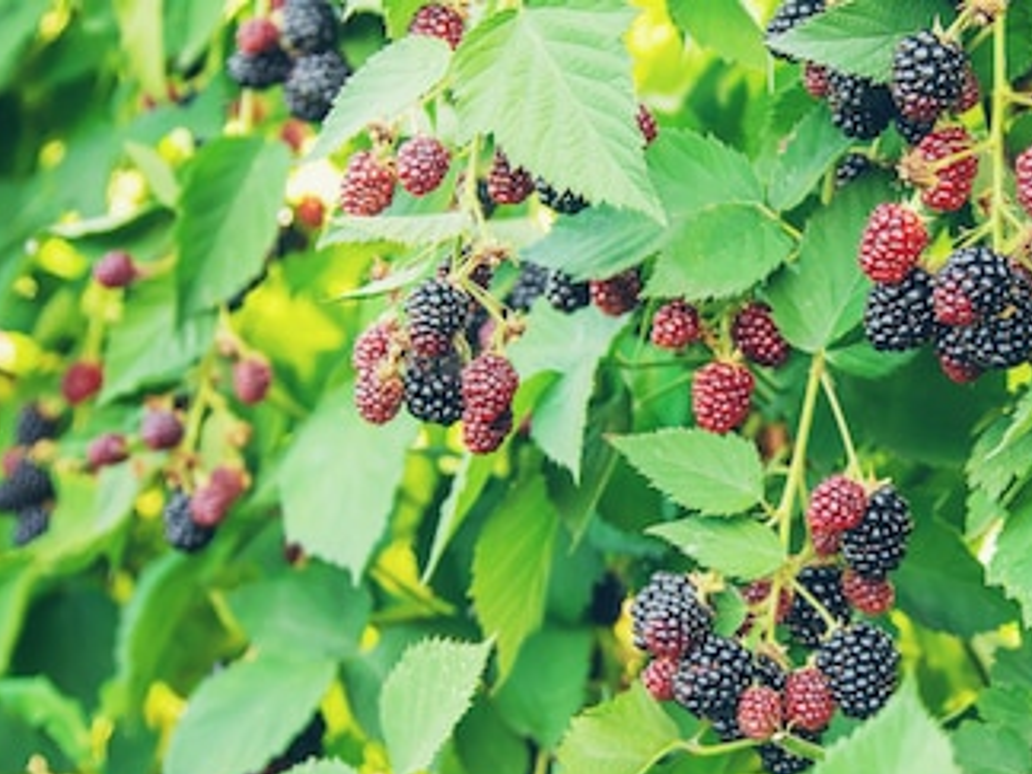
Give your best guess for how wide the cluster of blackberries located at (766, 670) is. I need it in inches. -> 2.4 inches.
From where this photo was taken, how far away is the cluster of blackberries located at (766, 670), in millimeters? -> 763 millimeters.
